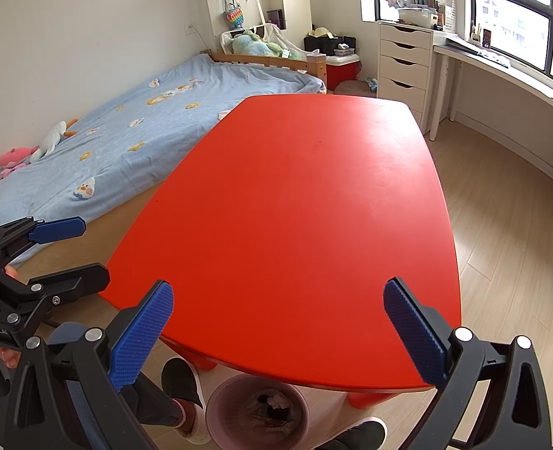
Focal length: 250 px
Tell me how far into the scene the point at (251, 269) sits, measured from the camera.

0.326 m

Determine the distance from the point at (251, 269) to the point at (216, 208).

0.138 m

Please verify whether the lens is less than 0.2 m from the point at (259, 268). Answer yes or no.

no

Estimate the distance between the camera and the point at (92, 333).

0.067 m

Let me check the distance from the point at (92, 333) to the point at (318, 413).

0.688 m

Is the point at (122, 211) more remote from the camera than the point at (246, 326)? Answer yes or no.

yes

how far away is the point at (318, 413) from the camera in this shot

0.537 m

Depth to the point at (216, 208), please.

0.413 m

